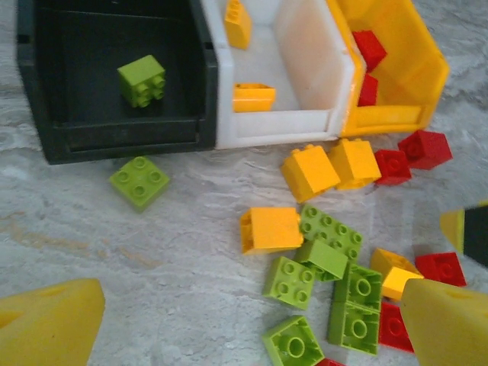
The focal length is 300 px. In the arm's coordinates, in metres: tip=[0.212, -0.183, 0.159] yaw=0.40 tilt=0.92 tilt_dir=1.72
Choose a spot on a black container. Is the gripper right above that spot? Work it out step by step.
Black container: at (73, 42)
Where the gripper would land: (190, 311)
Error right in the image: about -0.125 m
Error up in the image: about 0.222 m
Image right, in the arm's axes = (cos(yaw), sin(yaw)) = (cos(0.40), sin(0.40)) = (0.921, 0.389)
Image up, in the arm's axes = (-sin(yaw), cos(yaw)) = (-0.389, 0.921)
Move = error right * image right + error up * image up = -0.125 * (0.921, 0.389) + 0.222 * (-0.389, 0.921) = (-0.201, 0.156) m
Target = tip + move = (0.212, -0.183) + (-0.201, 0.156) = (0.011, -0.027) m
Length of the move = sqrt((-0.201)^2 + 0.156^2) = 0.254 m
Lined up (within 0.02 m)? 0.254 >= 0.02, so no
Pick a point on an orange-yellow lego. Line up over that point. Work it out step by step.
Orange-yellow lego: at (270, 230)
Where the gripper would land: (190, 311)
Error right in the image: about 0.052 m
Error up in the image: about 0.056 m
Image right, in the arm's axes = (cos(yaw), sin(yaw)) = (cos(0.40), sin(0.40)) = (0.921, 0.389)
Image up, in the arm's axes = (-sin(yaw), cos(yaw)) = (-0.389, 0.921)
Move = error right * image right + error up * image up = 0.052 * (0.921, 0.389) + 0.056 * (-0.389, 0.921) = (0.026, 0.072) m
Target = tip + move = (0.212, -0.183) + (0.026, 0.072) = (0.238, -0.111) m
Length of the move = sqrt(0.026^2 + 0.072^2) = 0.077 m
Lined up to begin with (within 0.02 m)? 0.077 >= 0.02, so no
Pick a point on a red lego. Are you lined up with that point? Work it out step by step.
Red lego: at (425, 149)
Where the gripper would land: (190, 311)
Error right in the image: about 0.230 m
Error up in the image: about 0.158 m
Image right, in the arm's axes = (cos(yaw), sin(yaw)) = (cos(0.40), sin(0.40)) = (0.921, 0.389)
Image up, in the arm's axes = (-sin(yaw), cos(yaw)) = (-0.389, 0.921)
Move = error right * image right + error up * image up = 0.230 * (0.921, 0.389) + 0.158 * (-0.389, 0.921) = (0.150, 0.235) m
Target = tip + move = (0.212, -0.183) + (0.150, 0.235) = (0.362, 0.052) m
Length of the move = sqrt(0.150^2 + 0.235^2) = 0.279 m
Lined up (within 0.02 m)? 0.279 >= 0.02, so no
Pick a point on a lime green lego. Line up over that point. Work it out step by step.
Lime green lego: at (141, 76)
Where the gripper would land: (190, 311)
Error right in the image: about -0.058 m
Error up in the image: about 0.172 m
Image right, in the arm's axes = (cos(yaw), sin(yaw)) = (cos(0.40), sin(0.40)) = (0.921, 0.389)
Image up, in the arm's axes = (-sin(yaw), cos(yaw)) = (-0.389, 0.921)
Move = error right * image right + error up * image up = -0.058 * (0.921, 0.389) + 0.172 * (-0.389, 0.921) = (-0.120, 0.136) m
Target = tip + move = (0.212, -0.183) + (-0.120, 0.136) = (0.092, -0.047) m
Length of the move = sqrt((-0.120)^2 + 0.136^2) = 0.181 m
Lined up to begin with (within 0.02 m)? 0.181 >= 0.02, so no
